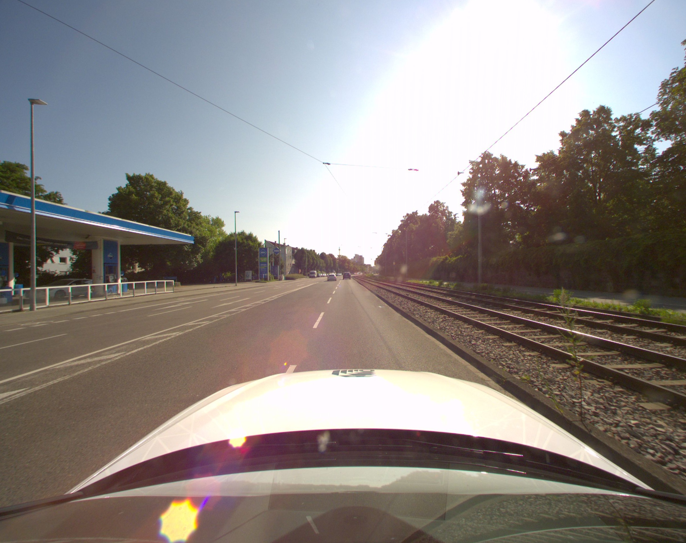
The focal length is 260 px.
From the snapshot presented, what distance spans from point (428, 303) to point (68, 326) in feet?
44.3

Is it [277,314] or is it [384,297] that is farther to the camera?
[384,297]

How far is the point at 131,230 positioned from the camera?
19390mm

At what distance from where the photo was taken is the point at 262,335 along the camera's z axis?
6540 millimetres

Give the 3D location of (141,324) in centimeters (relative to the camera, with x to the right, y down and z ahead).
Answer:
(-653, 171, 864)

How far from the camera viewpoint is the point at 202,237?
1640 inches

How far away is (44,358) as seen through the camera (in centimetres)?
519

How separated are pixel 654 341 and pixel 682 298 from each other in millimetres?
8957

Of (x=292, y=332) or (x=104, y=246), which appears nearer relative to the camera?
(x=292, y=332)

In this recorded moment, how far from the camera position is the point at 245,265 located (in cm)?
5841

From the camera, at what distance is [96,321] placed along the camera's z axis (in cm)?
1004

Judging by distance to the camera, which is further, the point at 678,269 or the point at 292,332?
the point at 678,269

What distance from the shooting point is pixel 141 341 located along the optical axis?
6.26 m

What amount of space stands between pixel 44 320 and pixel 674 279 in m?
27.0

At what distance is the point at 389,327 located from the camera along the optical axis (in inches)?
284

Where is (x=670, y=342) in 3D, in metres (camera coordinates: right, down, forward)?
(6.75, 1.43, 5.19)

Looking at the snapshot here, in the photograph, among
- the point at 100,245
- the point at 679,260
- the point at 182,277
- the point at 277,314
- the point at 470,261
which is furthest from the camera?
the point at 182,277

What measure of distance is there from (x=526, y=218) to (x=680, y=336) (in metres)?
24.1

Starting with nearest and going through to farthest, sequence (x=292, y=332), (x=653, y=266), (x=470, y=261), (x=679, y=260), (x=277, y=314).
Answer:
(x=292, y=332) → (x=277, y=314) → (x=679, y=260) → (x=653, y=266) → (x=470, y=261)

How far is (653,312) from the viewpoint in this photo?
771 centimetres

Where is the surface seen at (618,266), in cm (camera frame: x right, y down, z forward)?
(1445, -27, 1327)

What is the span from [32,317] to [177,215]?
32.9 meters

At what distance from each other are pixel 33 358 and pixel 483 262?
29.4 m
